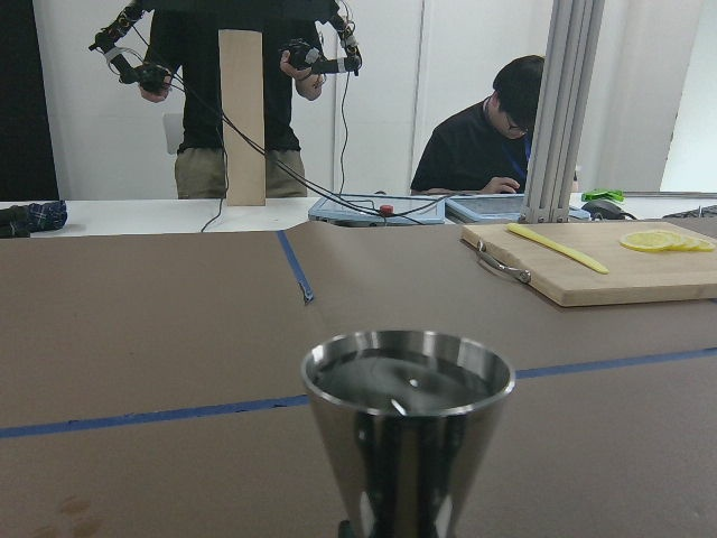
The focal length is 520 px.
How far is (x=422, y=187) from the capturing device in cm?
185.5

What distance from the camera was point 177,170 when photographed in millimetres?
1592

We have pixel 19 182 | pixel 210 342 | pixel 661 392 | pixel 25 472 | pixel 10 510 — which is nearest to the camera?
pixel 10 510

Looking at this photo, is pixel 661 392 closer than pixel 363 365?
No

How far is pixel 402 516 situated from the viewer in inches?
6.15

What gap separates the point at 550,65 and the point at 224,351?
581 mm

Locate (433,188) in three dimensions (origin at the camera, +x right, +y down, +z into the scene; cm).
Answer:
(26.0, -29.3, 183.5)

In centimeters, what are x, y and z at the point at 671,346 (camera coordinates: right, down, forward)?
(25.6, 6.1, 42.5)

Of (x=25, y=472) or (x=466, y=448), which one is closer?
(x=466, y=448)

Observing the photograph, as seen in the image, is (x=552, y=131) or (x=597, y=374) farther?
(x=552, y=131)

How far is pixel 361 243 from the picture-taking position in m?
0.662

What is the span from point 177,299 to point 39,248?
0.803 ft

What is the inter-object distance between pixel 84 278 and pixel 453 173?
57.24 inches

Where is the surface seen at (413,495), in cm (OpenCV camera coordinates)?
(1.6, 6.6, 15.2)

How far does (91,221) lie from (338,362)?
42.42 inches

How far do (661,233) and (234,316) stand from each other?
532mm

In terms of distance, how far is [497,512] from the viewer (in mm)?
252

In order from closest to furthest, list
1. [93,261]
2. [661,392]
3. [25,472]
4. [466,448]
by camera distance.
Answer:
[466,448] → [25,472] → [661,392] → [93,261]

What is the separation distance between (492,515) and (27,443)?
251 millimetres

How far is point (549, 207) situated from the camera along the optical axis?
76.4cm

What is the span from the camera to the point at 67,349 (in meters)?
0.385

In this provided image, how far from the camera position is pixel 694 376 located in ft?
1.254

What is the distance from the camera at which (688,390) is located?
1.193ft
